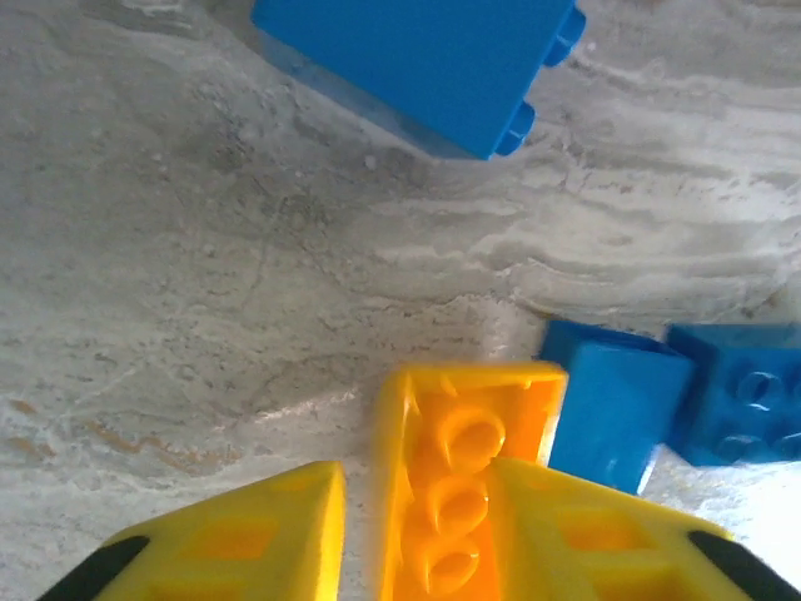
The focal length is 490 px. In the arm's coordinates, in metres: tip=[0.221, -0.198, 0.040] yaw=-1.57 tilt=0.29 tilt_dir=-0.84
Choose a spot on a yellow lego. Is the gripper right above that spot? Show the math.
Yellow lego: pixel (448, 418)
Where the gripper would land: (403, 456)
Offset right in the picture ≈ 0.010 m
Offset up in the picture ≈ 0.008 m
Picture right, in the arm's axes = (cos(yaw), sin(yaw)) = (cos(-1.57), sin(-1.57)) = (0.001, -1.000)
Picture up, in the arm's axes = (-sin(yaw), cos(yaw)) = (1.000, 0.001)
Move = offset right × picture right + offset up × picture up = 0.010 × (0.001, -1.000) + 0.008 × (1.000, 0.001) = (0.008, -0.010) m
New position = tip + move = (0.221, -0.198) + (0.008, -0.010) = (0.229, -0.208) m
Distance to move = √(0.008² + (-0.010)²) = 0.013 m
Lined up (within 0.02 m)? 0.013 < 0.02, so yes
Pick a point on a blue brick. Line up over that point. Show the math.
Blue brick: pixel (454, 65)
Where the gripper would land: (403, 456)
Offset right in the picture ≈ 0.005 m
Offset up in the picture ≈ 0.072 m
Picture right, in the arm's axes = (cos(yaw), sin(yaw)) = (cos(-1.57), sin(-1.57)) = (0.001, -1.000)
Picture up, in the arm's axes = (-sin(yaw), cos(yaw)) = (1.000, 0.001)
Move = offset right × picture right + offset up × picture up = 0.005 × (0.001, -1.000) + 0.072 × (1.000, 0.001) = (0.072, -0.005) m
New position = tip + move = (0.221, -0.198) + (0.072, -0.005) = (0.293, -0.203) m
Distance to move = √(0.072² + (-0.005)²) = 0.072 m
Lined up before moving (within 0.02 m)? 0.072 ≥ 0.02, so no
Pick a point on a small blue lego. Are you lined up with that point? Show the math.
Small blue lego: pixel (739, 413)
Where the gripper would land: (403, 456)
Offset right in the picture ≈ 0.082 m
Offset up in the picture ≈ 0.001 m
Picture right, in the arm's axes = (cos(yaw), sin(yaw)) = (cos(-1.57), sin(-1.57)) = (0.001, -1.000)
Picture up, in the arm's axes = (-sin(yaw), cos(yaw)) = (1.000, 0.001)
Move = offset right × picture right + offset up × picture up = 0.082 × (0.001, -1.000) + 0.001 × (1.000, 0.001) = (0.001, -0.082) m
New position = tip + move = (0.221, -0.198) + (0.001, -0.082) = (0.222, -0.280) m
Distance to move = √(0.001² + (-0.082)²) = 0.082 m
Lined up (within 0.02 m)? 0.082 ≥ 0.02, so no
